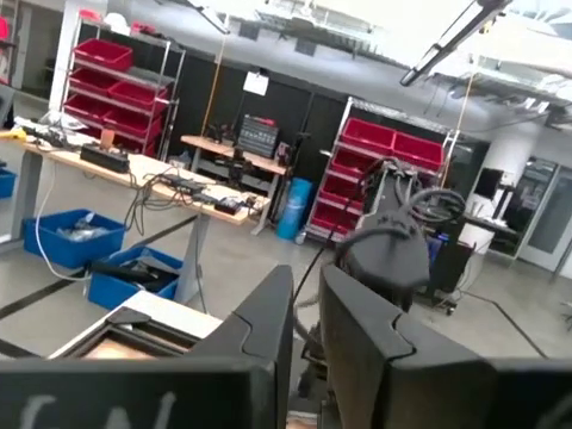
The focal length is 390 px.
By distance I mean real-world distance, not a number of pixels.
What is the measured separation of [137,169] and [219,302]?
1.07 m

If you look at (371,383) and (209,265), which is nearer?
(371,383)

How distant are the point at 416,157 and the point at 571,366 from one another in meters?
4.44

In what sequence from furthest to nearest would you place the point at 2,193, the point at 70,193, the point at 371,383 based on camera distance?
1. the point at 70,193
2. the point at 2,193
3. the point at 371,383

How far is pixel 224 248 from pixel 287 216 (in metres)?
1.02

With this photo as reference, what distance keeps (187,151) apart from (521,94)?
4.07 metres

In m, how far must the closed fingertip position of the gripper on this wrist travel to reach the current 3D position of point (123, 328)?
0.64

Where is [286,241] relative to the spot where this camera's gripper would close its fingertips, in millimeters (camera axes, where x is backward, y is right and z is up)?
(-4379, -6, -291)

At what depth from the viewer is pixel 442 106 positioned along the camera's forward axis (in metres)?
4.88

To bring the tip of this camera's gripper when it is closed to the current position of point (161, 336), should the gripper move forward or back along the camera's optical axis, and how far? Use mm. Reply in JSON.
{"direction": "forward", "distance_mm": 569}

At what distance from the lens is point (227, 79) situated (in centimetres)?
458.5

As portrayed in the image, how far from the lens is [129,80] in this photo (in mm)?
4439

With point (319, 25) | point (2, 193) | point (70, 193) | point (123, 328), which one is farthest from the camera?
point (319, 25)

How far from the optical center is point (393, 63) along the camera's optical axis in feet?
15.66

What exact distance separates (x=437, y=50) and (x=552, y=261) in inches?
136.98

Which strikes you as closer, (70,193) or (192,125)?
(70,193)

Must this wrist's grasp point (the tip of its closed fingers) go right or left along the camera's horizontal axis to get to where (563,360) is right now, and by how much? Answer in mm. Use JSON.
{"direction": "right", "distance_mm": 20}

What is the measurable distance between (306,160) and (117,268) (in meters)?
2.83

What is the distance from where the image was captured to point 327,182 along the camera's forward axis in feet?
14.40

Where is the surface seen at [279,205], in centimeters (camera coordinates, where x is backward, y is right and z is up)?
(-453.1, -8.4, 10.4)

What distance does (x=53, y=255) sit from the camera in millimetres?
2361

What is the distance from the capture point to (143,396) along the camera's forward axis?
0.112ft

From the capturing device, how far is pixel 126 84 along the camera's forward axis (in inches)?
175.25

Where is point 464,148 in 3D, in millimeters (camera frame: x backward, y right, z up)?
(-4856, 2204, 820)

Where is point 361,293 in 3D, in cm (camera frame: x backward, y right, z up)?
(-8.5, 1.6, -1.7)

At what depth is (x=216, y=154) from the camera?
157.49 inches

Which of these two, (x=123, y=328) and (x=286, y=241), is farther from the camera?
(x=286, y=241)
